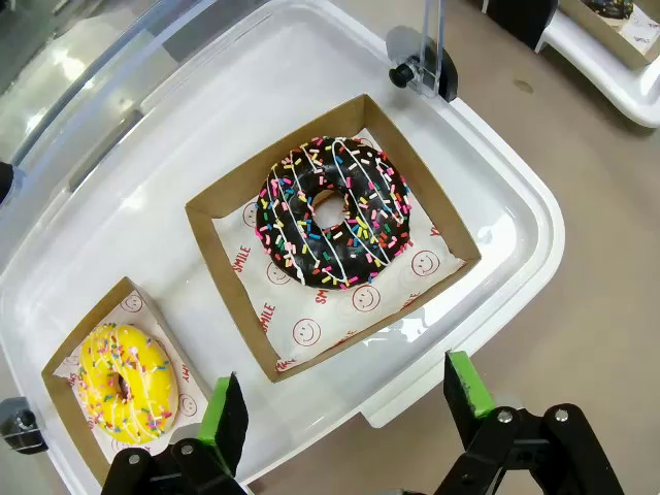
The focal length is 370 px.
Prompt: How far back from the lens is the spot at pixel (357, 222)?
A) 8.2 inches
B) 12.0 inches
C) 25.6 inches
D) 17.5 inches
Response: A

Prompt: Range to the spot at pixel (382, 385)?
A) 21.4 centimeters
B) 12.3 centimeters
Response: A

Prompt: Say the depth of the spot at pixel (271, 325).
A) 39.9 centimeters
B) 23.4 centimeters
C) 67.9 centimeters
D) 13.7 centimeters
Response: B

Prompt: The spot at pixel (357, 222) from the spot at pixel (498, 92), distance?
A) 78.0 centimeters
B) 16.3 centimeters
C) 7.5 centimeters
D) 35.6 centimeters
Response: B

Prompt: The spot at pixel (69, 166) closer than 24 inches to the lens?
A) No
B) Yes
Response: B

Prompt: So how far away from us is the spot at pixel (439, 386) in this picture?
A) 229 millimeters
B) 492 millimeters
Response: A

